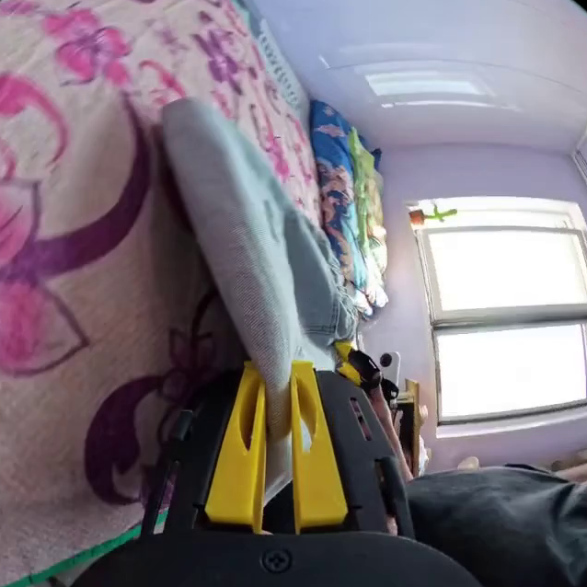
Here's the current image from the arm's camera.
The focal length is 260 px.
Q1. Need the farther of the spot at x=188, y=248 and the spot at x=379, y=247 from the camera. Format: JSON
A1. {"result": "spot at x=379, y=247"}

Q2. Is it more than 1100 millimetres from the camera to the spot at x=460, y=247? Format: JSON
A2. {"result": true}

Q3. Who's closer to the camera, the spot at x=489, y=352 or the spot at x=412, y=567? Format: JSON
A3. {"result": "spot at x=412, y=567"}

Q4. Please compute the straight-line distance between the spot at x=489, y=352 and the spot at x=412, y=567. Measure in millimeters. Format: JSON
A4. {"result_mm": 1853}

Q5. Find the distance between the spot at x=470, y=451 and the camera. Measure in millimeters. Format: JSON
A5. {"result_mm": 1105}

